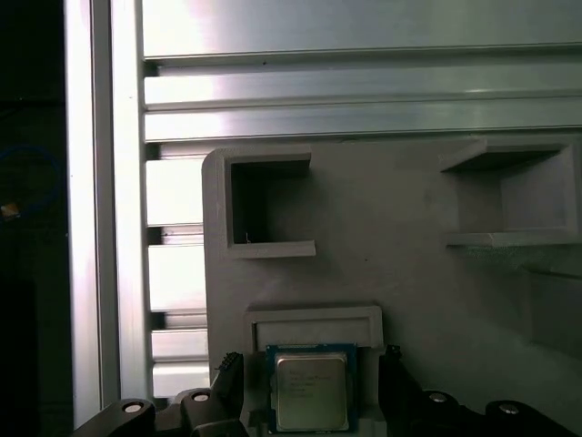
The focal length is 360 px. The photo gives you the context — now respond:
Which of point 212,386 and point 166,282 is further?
point 166,282

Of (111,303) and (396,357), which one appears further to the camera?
(111,303)

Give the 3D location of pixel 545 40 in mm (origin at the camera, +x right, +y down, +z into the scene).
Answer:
(122, -87, 170)

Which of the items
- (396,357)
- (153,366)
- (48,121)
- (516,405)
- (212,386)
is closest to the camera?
(516,405)

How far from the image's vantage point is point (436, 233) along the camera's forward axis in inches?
6.38

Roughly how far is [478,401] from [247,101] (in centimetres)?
17.5

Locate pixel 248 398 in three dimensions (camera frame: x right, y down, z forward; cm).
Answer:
(-1.8, 7.6, 15.6)

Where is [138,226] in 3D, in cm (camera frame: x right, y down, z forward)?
(-7.2, 0.1, 17.0)

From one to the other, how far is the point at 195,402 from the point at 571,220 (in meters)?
0.140

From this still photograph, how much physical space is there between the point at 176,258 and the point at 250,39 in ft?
0.361

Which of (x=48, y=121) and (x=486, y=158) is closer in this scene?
(x=486, y=158)

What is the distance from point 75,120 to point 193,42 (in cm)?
6.7

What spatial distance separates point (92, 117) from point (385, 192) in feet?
0.467

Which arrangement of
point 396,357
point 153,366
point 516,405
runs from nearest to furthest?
point 516,405 < point 396,357 < point 153,366

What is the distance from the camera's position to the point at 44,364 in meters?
1.006

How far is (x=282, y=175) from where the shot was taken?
15.5cm

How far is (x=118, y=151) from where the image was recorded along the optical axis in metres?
0.171

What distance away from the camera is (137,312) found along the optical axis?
0.556 ft

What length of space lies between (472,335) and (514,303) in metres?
0.024

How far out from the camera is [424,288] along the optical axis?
6.36 inches

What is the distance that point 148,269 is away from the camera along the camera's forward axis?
0.172m

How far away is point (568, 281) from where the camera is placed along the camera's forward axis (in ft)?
0.450

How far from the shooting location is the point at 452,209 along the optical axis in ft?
0.532
